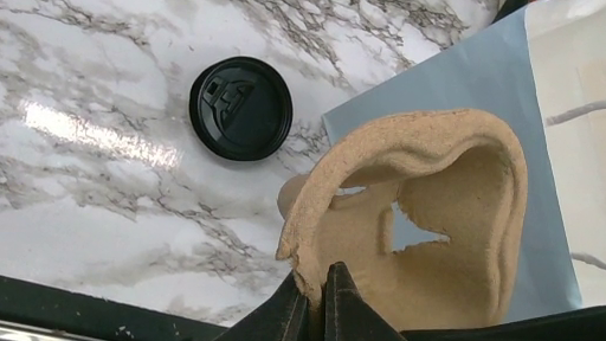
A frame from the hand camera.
Before the grasp: does the black lid located at (239, 103) fit within a 21 cm grip aperture? Return a boolean.

true

Compute the depth of the pale blue paper bag located at (484, 72) in camera coordinates.

28.1 cm

Say how far the pale blue paper bag located at (484, 72) is from the black lid located at (239, 103).

22.7 cm

How far away does the black lid located at (239, 103) sit from the point where this was shot?

42.0 cm

